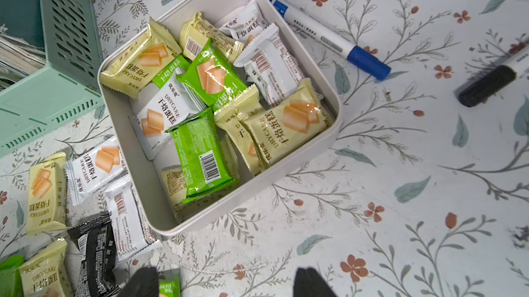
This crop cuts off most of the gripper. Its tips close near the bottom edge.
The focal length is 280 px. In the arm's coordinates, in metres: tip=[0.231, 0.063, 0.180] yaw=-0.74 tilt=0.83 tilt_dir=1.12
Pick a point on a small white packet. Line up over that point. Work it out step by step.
Small white packet: pixel (98, 167)
Where the gripper would land: (285, 246)
Error right in the image ≈ -0.200 m
Error up in the image ≈ 0.071 m
Image right, in the arm's axes = (cos(yaw), sin(yaw)) = (cos(-0.74), sin(-0.74)) = (0.738, -0.674)
Image up, in the arm's axes = (-sin(yaw), cos(yaw)) = (0.674, 0.738)
Move = error right × image right + error up × image up = -0.200 × (0.738, -0.674) + 0.071 × (0.674, 0.738) = (-0.100, 0.187) m
New position = tip + move = (0.231, 0.063) + (-0.100, 0.187) = (0.131, 0.250) m
Length of the move = √((-0.100)² + 0.187²) = 0.212 m
Lined up to begin with (within 0.02 m)? 0.212 ≥ 0.02, so no
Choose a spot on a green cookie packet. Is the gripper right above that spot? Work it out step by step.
Green cookie packet: pixel (211, 78)
Where the gripper would land: (285, 246)
Error right in the image ≈ -0.061 m
Error up in the image ≈ 0.146 m
Image right, in the arm's axes = (cos(yaw), sin(yaw)) = (cos(-0.74), sin(-0.74)) = (0.738, -0.674)
Image up, in the arm's axes = (-sin(yaw), cos(yaw)) = (0.674, 0.738)
Move = error right × image right + error up × image up = -0.061 × (0.738, -0.674) + 0.146 × (0.674, 0.738) = (0.053, 0.149) m
New position = tip + move = (0.231, 0.063) + (0.053, 0.149) = (0.284, 0.212) m
Length of the move = √(0.053² + 0.149²) = 0.158 m
Lined up (within 0.02 m)? 0.158 ≥ 0.02, so no
